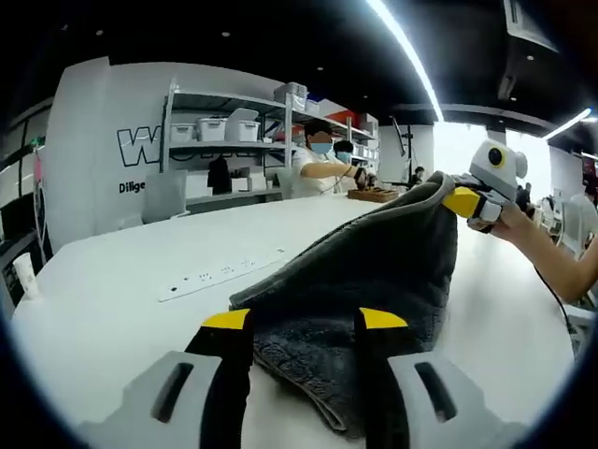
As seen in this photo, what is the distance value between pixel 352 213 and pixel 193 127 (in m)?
1.890

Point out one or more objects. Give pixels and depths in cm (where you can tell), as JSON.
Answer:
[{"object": "white power strip", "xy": [222, 274], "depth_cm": 30.8}, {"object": "white table", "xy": [112, 318]}, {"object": "towel", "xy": [374, 271]}]

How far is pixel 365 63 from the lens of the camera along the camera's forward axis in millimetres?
2367

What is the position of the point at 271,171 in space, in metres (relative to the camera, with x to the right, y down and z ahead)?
(-0.457, -0.764, 2.789)

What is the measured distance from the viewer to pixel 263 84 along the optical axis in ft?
8.525

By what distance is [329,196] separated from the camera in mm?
1267

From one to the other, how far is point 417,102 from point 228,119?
447.7 centimetres

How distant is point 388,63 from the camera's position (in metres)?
2.287

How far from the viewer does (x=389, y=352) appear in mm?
64

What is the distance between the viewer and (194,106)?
1.767 m

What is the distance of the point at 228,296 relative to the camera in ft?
0.822

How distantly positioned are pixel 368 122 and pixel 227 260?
502.1cm

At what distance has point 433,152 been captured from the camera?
457.4cm

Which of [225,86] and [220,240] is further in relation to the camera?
[225,86]

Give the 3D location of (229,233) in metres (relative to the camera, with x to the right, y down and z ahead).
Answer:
(-0.206, 0.025, 0.529)

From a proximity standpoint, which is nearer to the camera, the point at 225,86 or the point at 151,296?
the point at 151,296

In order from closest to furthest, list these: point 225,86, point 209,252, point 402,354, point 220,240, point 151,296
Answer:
point 402,354
point 151,296
point 209,252
point 220,240
point 225,86

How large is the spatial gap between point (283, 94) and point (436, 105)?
10.559 feet
